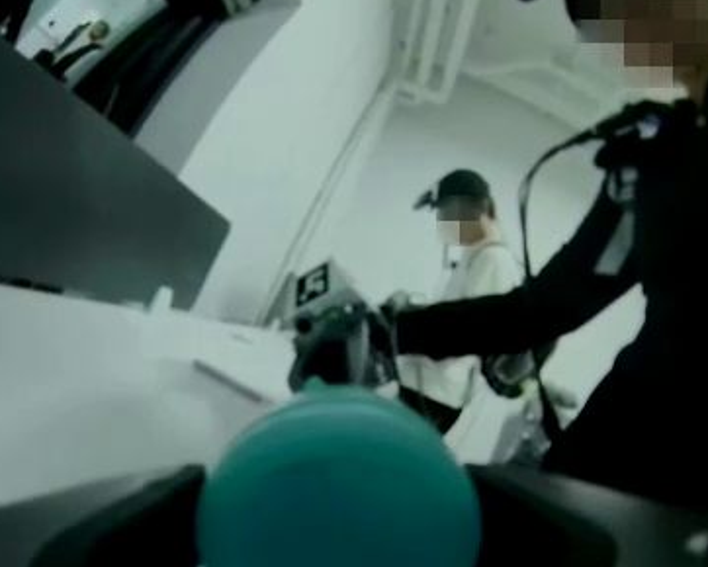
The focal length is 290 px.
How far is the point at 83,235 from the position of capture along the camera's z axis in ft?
1.069

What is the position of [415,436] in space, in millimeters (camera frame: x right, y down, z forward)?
(14, 33, 58)

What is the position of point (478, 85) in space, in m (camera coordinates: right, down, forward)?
(1.046, -1.685, 2.202)

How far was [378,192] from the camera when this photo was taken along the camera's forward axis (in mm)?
2051

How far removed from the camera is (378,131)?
6.790 feet

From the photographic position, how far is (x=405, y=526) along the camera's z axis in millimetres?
51

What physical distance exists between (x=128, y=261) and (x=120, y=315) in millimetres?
94

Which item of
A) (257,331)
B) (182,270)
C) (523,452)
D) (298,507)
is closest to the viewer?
(298,507)

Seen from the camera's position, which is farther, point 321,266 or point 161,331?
point 161,331

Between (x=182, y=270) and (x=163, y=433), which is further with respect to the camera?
(x=182, y=270)

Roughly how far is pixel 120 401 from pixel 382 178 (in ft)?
6.875

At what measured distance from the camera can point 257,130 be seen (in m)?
0.905

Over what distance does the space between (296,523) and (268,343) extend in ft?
2.758

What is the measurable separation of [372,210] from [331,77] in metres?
0.945

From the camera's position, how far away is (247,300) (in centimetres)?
138.4

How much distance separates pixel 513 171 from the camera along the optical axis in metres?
2.033

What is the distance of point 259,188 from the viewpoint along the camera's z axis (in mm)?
1083

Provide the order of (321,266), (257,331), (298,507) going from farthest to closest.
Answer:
(257,331) → (321,266) → (298,507)

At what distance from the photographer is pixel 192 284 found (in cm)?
60.5

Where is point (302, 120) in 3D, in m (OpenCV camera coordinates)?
(-0.208, -0.693, 1.167)

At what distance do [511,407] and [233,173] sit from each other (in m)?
2.116

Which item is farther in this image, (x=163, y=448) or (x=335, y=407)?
(x=163, y=448)

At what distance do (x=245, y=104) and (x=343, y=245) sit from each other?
1264 millimetres
